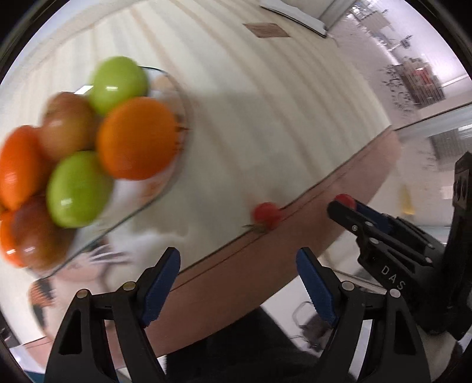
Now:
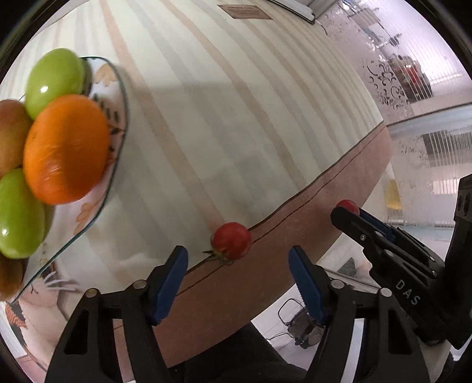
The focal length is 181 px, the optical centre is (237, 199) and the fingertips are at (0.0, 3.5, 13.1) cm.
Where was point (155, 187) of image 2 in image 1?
[207, 174]
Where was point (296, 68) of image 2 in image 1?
[311, 81]
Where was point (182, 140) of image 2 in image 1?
[227, 138]
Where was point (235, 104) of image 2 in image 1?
[265, 111]
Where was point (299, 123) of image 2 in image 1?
[315, 128]
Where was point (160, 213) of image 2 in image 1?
[209, 194]
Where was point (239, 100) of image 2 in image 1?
[267, 108]
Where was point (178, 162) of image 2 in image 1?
[224, 155]
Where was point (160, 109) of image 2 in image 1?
[208, 113]
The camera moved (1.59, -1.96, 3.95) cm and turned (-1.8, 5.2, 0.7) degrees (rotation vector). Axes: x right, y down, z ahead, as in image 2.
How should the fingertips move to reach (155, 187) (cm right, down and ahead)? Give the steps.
Same point in image 1: (207, 174)
Lens distortion: too large to triangulate
Estimated depth ≈ 12.5 cm
Right of the camera ≈ -6.1 cm
Down from the camera ≈ -0.9 cm
Offset = (right, down, depth) − fingertips = (-6.1, -0.9, 12.5) − (0.0, 3.5, 13.1) = (-6.1, -4.4, -0.6) cm
Between the fingers? no
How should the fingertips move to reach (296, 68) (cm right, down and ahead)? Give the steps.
Same point in image 1: (311, 81)
Lens distortion: too large to triangulate
Estimated depth ≈ 17.6 cm
Right of the camera ≈ 7.5 cm
Down from the camera ≈ -16.6 cm
Offset = (right, down, depth) − fingertips = (7.5, -16.6, 17.6) − (0.0, 3.5, 13.1) = (7.5, -20.1, 4.5) cm
Between the fingers? no
